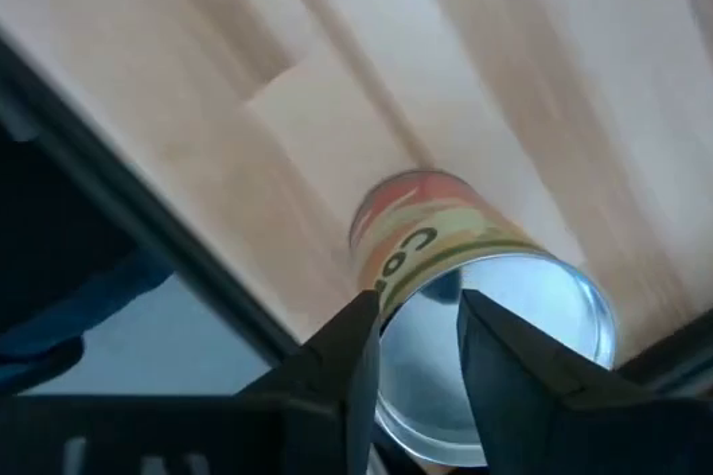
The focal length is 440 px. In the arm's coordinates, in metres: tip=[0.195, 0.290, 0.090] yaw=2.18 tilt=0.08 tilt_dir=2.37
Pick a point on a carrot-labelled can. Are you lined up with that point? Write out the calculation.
Carrot-labelled can: at (436, 245)
Going straight down, the gripper lands at: (417, 300)
Offset right in the image ≈ 0.004 m
Offset up in the image ≈ 0.015 m
Image right, in the arm's axes = (cos(yaw), sin(yaw)) = (cos(2.18), sin(2.18)) = (-0.572, 0.820)
Image up, in the arm's axes = (-sin(yaw), cos(yaw)) = (-0.820, -0.572)
Move = offset right * image right + offset up * image up = 0.004 * (-0.572, 0.820) + 0.015 * (-0.820, -0.572) = (-0.015, -0.005) m
Target = tip + move = (0.195, 0.290) + (-0.015, -0.005) = (0.180, 0.285) m
Distance to move = sqrt((-0.015)^2 + (-0.005)^2) = 0.016 m
Lined up (within 0.02 m)? 0.016 < 0.02, so yes
